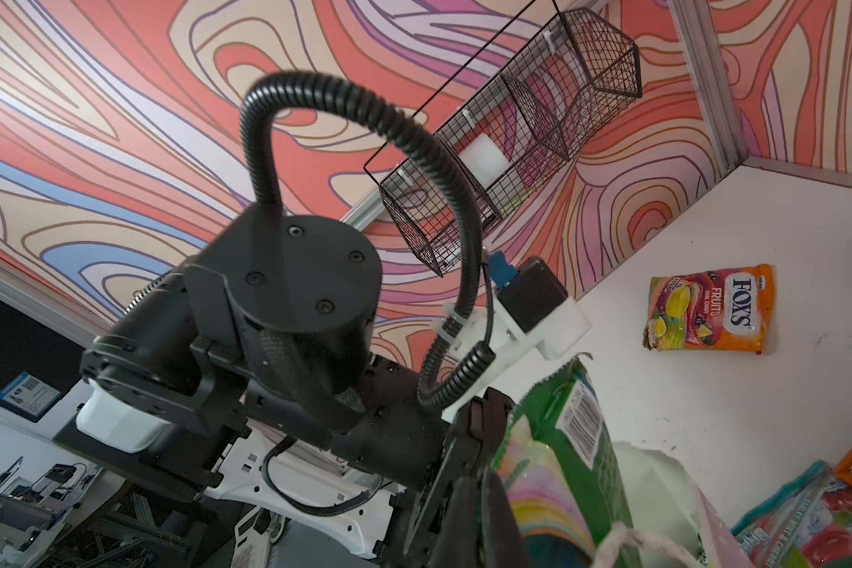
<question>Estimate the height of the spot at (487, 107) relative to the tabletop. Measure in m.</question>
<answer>0.357 m</answer>
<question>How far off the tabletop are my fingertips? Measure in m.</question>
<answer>0.397 m</answer>
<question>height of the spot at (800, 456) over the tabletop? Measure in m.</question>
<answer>0.000 m</answer>
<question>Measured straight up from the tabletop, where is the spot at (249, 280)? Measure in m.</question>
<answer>0.459 m</answer>
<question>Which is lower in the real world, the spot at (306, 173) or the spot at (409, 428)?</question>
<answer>the spot at (409, 428)</answer>
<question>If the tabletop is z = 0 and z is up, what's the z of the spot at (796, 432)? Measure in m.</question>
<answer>0.000 m</answer>
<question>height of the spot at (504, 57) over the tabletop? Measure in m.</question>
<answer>0.389 m</answer>
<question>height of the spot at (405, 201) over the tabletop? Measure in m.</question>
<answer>0.334 m</answer>
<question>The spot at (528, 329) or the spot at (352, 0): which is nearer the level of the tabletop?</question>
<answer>the spot at (528, 329)</answer>
